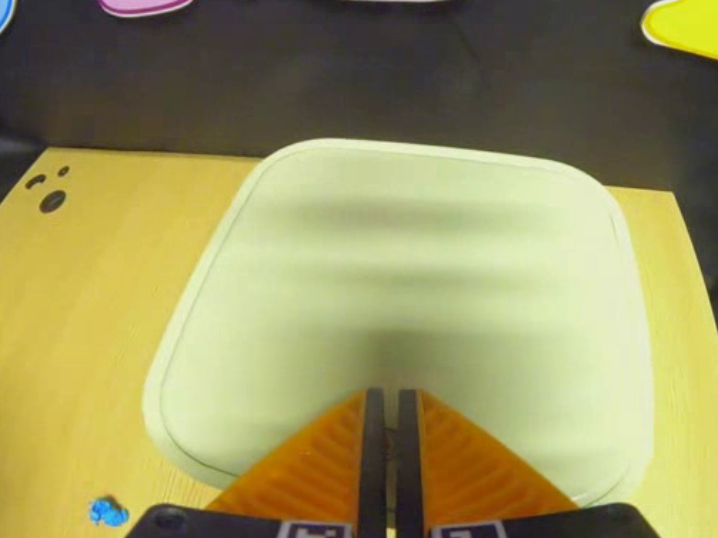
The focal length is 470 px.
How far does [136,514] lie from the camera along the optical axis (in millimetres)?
377

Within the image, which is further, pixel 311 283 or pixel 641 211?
pixel 641 211

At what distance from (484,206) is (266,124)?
0.395 m

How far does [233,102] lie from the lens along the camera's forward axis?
493 millimetres

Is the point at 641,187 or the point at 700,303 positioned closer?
the point at 700,303

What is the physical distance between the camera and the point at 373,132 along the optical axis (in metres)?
0.511

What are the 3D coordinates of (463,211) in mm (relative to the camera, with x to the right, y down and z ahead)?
(51, -31, 218)

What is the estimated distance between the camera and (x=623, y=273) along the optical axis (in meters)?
0.188

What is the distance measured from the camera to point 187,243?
0.577 metres

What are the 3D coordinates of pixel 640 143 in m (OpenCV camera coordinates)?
(0.327, -0.157, 0.444)

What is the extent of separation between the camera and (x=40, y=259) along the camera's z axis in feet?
1.901

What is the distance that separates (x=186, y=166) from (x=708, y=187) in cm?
77.6

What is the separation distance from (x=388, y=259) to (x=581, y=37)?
0.998 ft

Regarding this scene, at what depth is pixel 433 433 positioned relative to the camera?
121 millimetres

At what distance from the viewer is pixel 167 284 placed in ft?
1.779

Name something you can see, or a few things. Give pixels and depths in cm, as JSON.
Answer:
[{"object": "desk", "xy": [47, 351], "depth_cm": 49.2}]

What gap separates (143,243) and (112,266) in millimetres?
58

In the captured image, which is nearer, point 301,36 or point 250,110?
point 301,36
